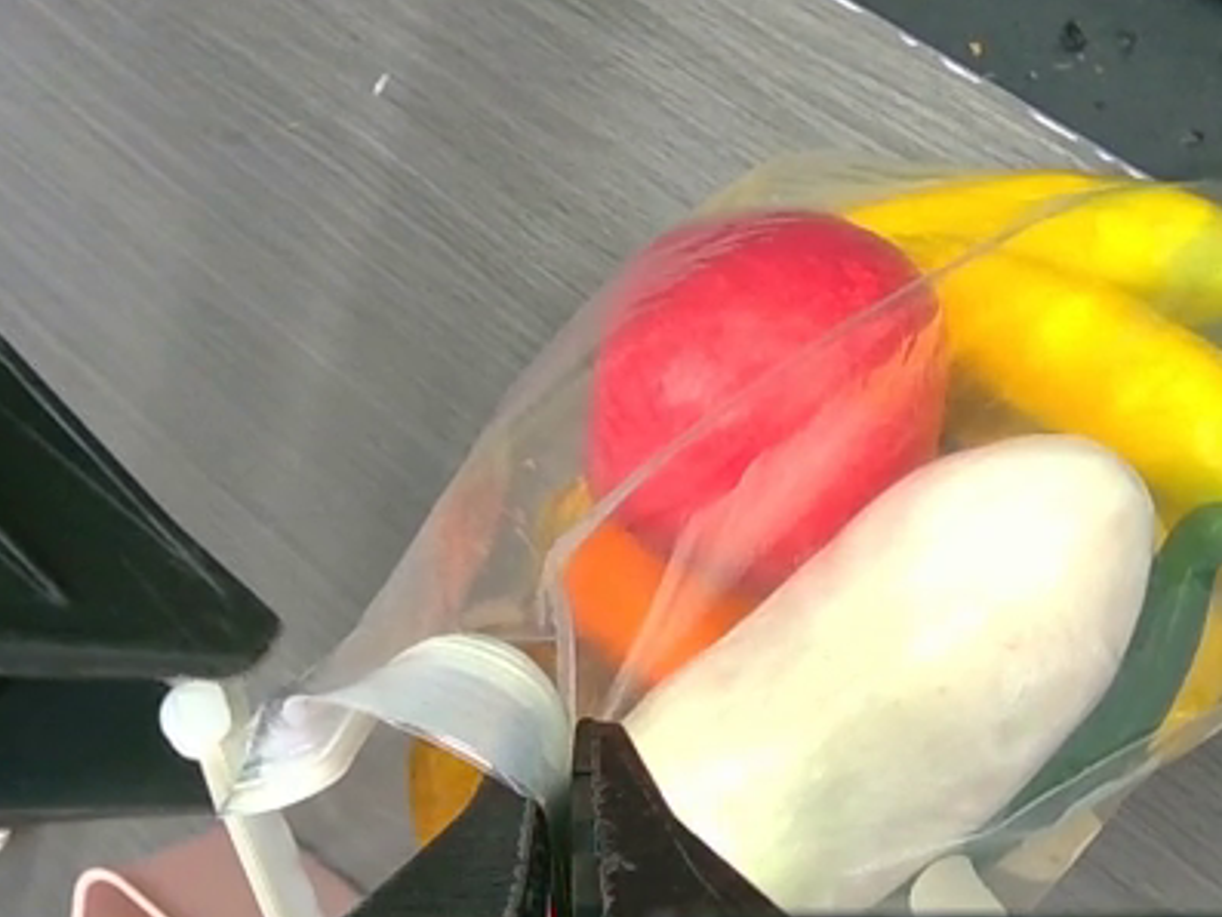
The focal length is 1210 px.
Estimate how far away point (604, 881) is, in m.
0.09
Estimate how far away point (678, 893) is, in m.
0.09
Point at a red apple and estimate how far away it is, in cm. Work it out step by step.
Pixel: (767, 364)
Edge pixels: (592, 398), (943, 398)
Span in the image = 943 - 592 = 351 px
Real span ≈ 6.7 cm
Depth = focal length · real span / span in the image = 1210 · 6.7 / 351 = 23.1 cm
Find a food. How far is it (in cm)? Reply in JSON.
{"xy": [1171, 247], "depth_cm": 25.5}
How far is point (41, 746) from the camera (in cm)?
26.9
